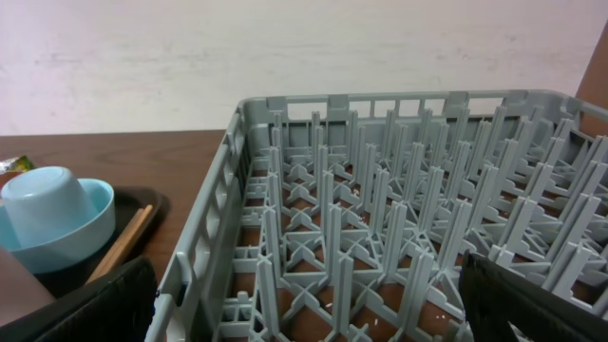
<question>The spot at pixel (x=399, y=223) — depth (mm)? Leave out the unit.</question>
<answer>257</answer>
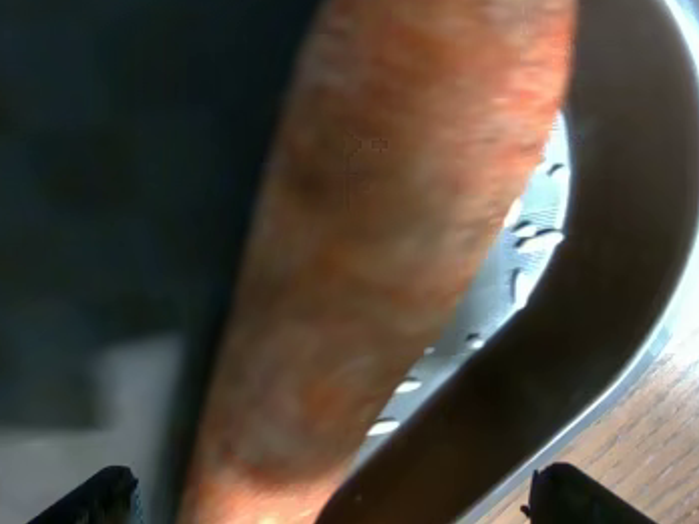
<question>The spot at pixel (x=599, y=113) — depth (mm)? Leave out the unit.</question>
<answer>86</answer>
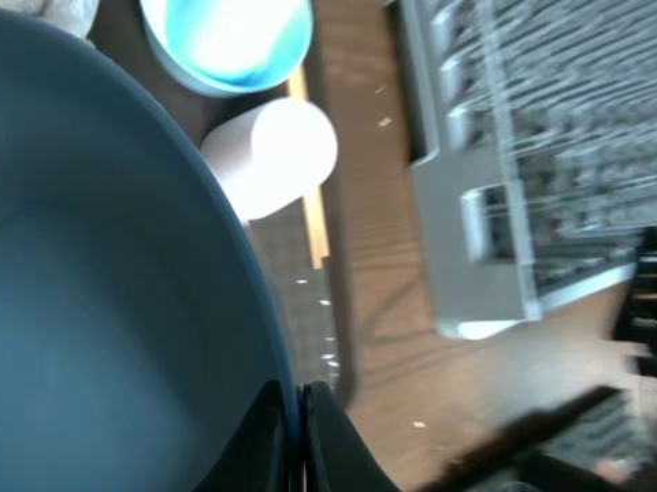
<question>The spot at pixel (x=234, y=340) — depth (mm)? Leave out the unit.</question>
<answer>113</answer>
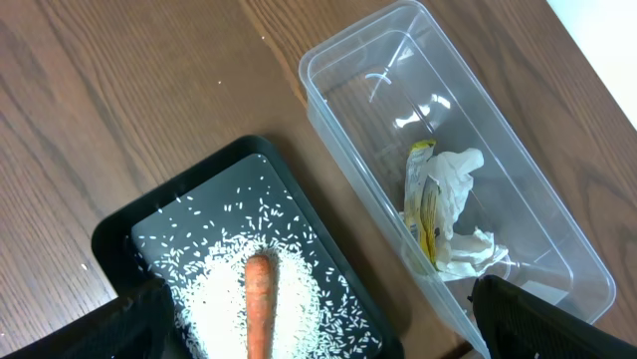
<question>The spot at pixel (x=92, y=340) — depth (mm)? Leave out the unit.</question>
<answer>66</answer>
